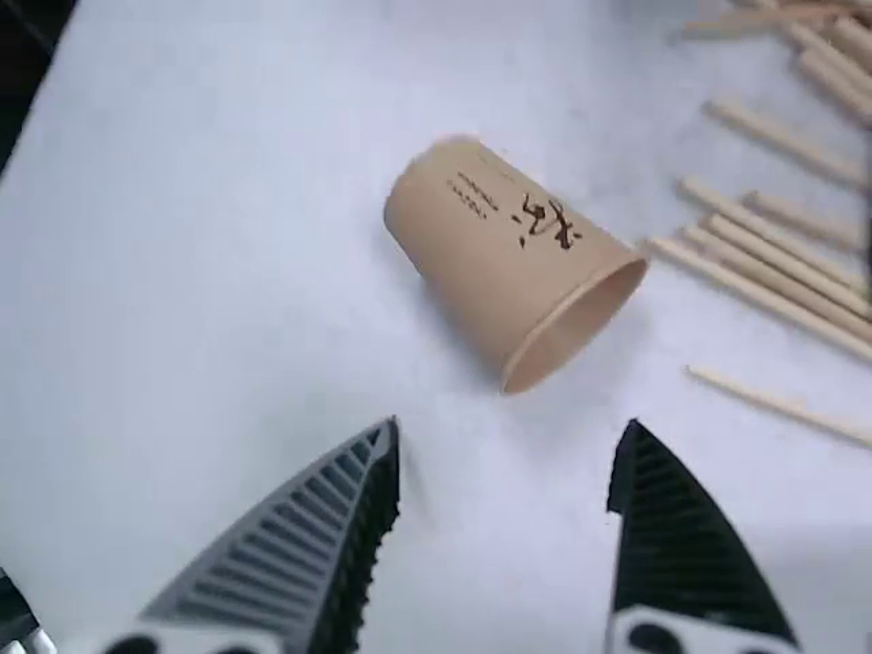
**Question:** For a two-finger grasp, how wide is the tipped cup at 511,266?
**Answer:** 2.4 inches

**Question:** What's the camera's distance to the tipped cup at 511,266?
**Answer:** 8.3 inches

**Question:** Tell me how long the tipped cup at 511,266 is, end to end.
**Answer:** 4.1 inches

